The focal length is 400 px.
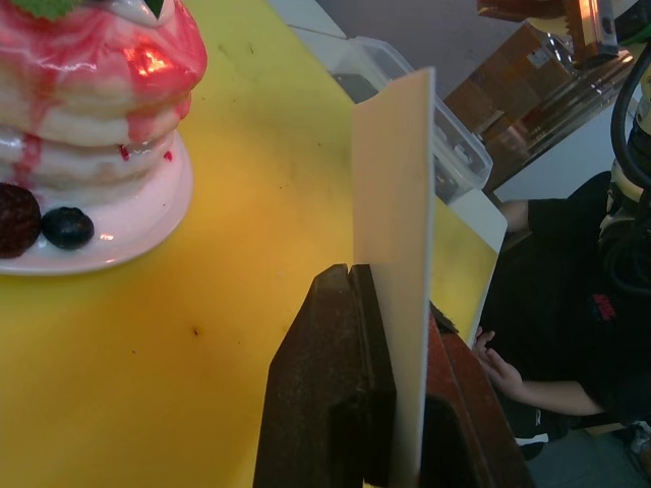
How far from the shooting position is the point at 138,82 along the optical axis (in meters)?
0.11

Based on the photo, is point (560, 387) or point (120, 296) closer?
point (120, 296)

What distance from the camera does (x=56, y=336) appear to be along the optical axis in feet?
0.39

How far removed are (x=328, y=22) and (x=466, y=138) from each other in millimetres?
268

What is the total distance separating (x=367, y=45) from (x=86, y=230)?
1.240 ft

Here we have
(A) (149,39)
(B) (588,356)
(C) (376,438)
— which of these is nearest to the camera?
(C) (376,438)

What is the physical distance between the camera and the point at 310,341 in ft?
0.21

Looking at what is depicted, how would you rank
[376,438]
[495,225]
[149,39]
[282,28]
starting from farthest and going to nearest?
[495,225] > [282,28] > [149,39] > [376,438]

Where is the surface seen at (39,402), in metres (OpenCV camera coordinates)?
(-0.076, 0.041, 0.106)

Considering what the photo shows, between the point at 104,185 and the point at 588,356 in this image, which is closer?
the point at 104,185

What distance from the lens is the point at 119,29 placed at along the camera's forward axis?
0.10 metres

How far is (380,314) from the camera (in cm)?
6.9

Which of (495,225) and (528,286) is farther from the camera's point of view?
(528,286)

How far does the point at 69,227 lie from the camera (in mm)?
121

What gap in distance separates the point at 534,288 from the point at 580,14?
34.98 inches

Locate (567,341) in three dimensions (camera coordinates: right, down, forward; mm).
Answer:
(516, 202, 854)

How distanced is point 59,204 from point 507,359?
996 mm

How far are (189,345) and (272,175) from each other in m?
0.12

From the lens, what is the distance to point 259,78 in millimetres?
291

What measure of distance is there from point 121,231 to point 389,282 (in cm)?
11.0

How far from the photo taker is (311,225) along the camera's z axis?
23.2cm

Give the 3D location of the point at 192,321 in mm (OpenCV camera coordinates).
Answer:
(-49, 28, 149)

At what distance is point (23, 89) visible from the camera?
9.7cm
